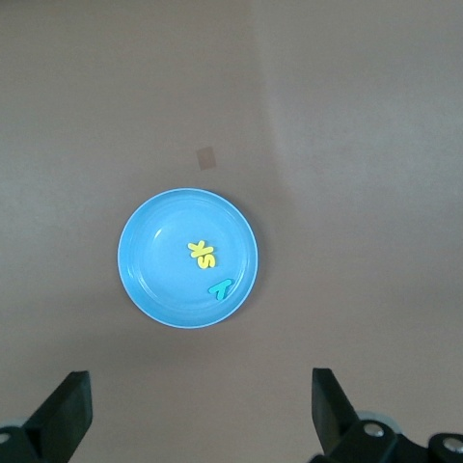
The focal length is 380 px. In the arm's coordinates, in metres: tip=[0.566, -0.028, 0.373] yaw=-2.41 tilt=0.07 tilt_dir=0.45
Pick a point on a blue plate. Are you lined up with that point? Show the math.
Blue plate: pixel (164, 280)
Spot straight below the gripper: (238, 261)
Offset right in the picture ~ -0.108 m
Offset up in the picture ~ -0.027 m
Picture right, in the arm's axes = (cos(yaw), sin(yaw)) = (cos(-2.41), sin(-2.41)) = (-0.744, -0.668)
Picture up, in the arm's axes = (-sin(yaw), cos(yaw)) = (0.668, -0.744)
Move = offset right * picture right + offset up * picture up = -0.108 * (-0.744, -0.668) + (-0.027) * (0.668, -0.744) = (0.062, 0.092) m
Goal = tip + move = (0.566, -0.028) + (0.062, 0.092) = (0.628, 0.064) m
Length of the move = sqrt(0.062**2 + 0.092**2) = 0.111 m
Lined up (within 0.02 m)? 0.111 >= 0.02, so no
